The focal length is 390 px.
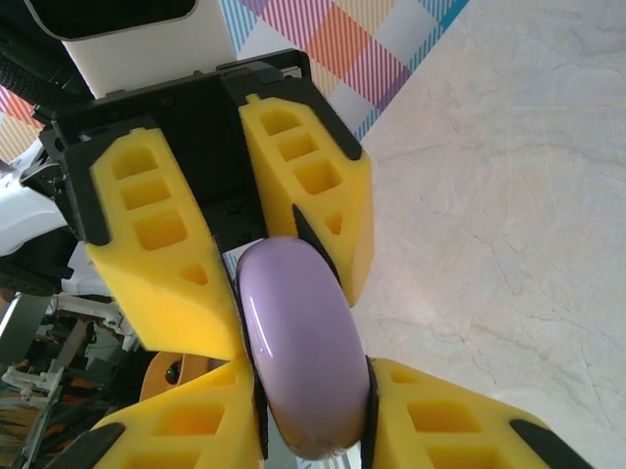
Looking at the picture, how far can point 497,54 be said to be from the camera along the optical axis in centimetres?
50.4

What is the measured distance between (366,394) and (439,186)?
46.1 cm

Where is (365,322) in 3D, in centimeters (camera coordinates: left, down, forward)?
(-7.5, 11.5, 50.5)

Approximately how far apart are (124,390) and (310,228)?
3.374 m

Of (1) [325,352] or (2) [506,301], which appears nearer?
(1) [325,352]

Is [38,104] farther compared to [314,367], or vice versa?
[38,104]

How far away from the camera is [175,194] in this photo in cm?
9.2

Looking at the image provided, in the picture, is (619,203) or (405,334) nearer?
(619,203)

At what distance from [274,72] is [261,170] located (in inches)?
1.45

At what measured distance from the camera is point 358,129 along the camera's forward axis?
75.3cm

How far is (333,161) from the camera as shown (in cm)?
10.0

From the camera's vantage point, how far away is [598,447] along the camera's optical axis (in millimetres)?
268

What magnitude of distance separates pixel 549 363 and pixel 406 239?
0.746 ft

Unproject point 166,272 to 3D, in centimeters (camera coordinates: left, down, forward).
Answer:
(3.0, 0.8, 8.0)

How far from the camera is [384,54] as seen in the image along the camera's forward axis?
683 mm

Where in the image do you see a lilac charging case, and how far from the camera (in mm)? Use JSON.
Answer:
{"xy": [298, 342], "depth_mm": 68}

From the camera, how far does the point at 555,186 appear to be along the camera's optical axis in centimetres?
36.9

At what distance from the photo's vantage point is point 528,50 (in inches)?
18.21
